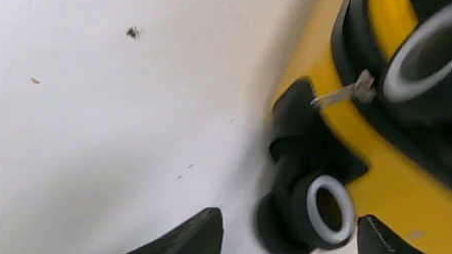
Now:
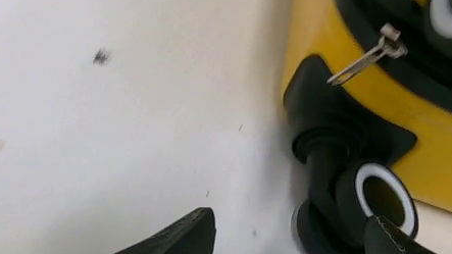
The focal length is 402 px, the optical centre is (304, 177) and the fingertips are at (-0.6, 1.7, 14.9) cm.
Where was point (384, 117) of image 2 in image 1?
[348, 143]
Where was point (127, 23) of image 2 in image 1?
[161, 11]
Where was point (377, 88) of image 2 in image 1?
[347, 118]
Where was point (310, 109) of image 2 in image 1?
[292, 121]
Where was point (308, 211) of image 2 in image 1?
[268, 203]
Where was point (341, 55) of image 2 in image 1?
[325, 83]
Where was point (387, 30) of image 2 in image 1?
[365, 74]
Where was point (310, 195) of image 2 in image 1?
[273, 190]
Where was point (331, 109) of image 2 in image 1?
[308, 125]
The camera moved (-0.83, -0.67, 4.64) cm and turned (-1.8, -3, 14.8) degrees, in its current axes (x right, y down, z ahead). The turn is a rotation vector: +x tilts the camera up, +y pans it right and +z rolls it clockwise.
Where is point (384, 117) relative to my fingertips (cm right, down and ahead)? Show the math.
Match in image 1: (348, 143)
Lens distortion: small
Without the rotation = (348, 143) rotated by (1.8, 3, -14.8) degrees = (357, 117)
Disparity in x = 357 - 384 = -27 px
Pixels from centre = 357 - 304 = 53 px
Depth = (focal length · move right - pixels from centre · move ahead) / disparity = (402 · (-0.83) - 53 · 4.64) / (-27) = (-333.66 - 245.92) / (-27) = -579.58 / (-27) = 21.5 cm
Right of the camera = (x - centre x) · depth / focal length = (384 - 304) · 21.5 / 402 = 4.3 cm
Down from the camera = (y - centre y) · depth / focal length = (117 - 177) · 21.5 / 402 = -3.2 cm
Offset = (right, down, depth) - fingertips = (4.3, -3.2, 21.5) - (-0.6, 1.7, 14.9) = (4.9, -4.9, 6.6) cm
If I closed now, would that point be between the fingertips? no
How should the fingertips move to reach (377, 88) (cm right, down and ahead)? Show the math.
Match in image 1: (347, 118)
Lens distortion: small
Without the rotation = (347, 118) rotated by (1.8, 3, -14.8) degrees = (350, 93)
Disparity in x = 350 - 377 = -27 px
Pixels from centre = 350 - 304 = 46 px
Depth = (focal length · move right - pixels from centre · move ahead) / disparity = (402 · (-0.83) - 46 · 4.64) / (-27) = (-333.66 - 213.44) / (-27) = -547.1 / (-27) = 20.3 cm
Right of the camera = (x - centre x) · depth / focal length = (377 - 304) · 20.3 / 402 = 3.7 cm
Down from the camera = (y - centre y) · depth / focal length = (88 - 177) · 20.3 / 402 = -4.5 cm
Offset = (right, down, depth) - fingertips = (3.7, -4.5, 20.3) - (-0.6, 1.7, 14.9) = (4.3, -6.2, 5.4) cm
If I closed now, would that point be between the fingertips? no
